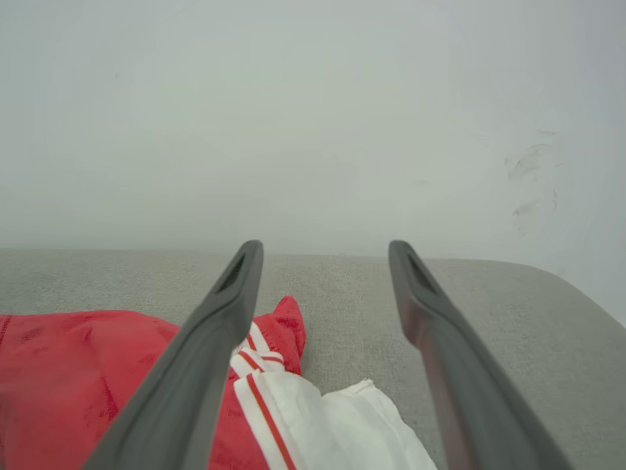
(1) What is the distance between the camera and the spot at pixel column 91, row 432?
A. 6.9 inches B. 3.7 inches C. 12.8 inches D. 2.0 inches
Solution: A
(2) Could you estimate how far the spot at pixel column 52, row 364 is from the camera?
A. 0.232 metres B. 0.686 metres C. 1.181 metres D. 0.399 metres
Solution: A
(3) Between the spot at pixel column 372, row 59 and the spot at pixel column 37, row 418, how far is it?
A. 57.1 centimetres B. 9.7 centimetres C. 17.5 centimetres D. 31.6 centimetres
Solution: A
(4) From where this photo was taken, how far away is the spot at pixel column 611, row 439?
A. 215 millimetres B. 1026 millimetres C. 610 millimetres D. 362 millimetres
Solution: A
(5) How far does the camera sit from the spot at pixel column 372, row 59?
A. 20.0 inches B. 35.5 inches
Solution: A
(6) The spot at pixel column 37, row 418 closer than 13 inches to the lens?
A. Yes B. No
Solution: A
